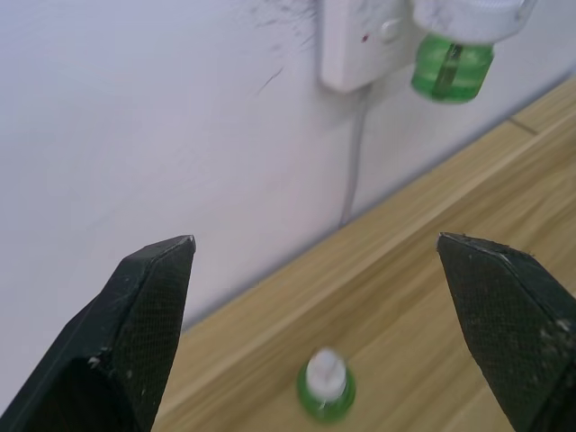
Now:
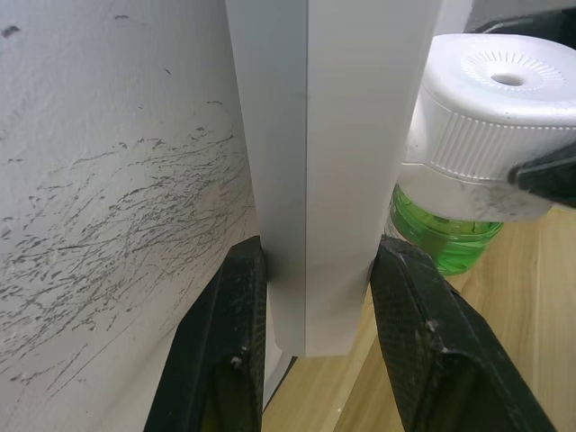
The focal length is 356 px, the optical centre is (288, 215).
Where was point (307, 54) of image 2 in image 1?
out of view
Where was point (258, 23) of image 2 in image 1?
out of view
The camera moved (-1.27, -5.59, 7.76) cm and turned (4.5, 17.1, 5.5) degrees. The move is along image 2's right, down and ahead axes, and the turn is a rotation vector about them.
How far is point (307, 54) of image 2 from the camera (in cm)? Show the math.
Same point in image 1: out of view, so can't triangulate
Depth by eye ≈ 5.5 cm
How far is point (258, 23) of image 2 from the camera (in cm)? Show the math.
Same point in image 1: out of view, so can't triangulate
Depth by eye ≈ 5.4 cm
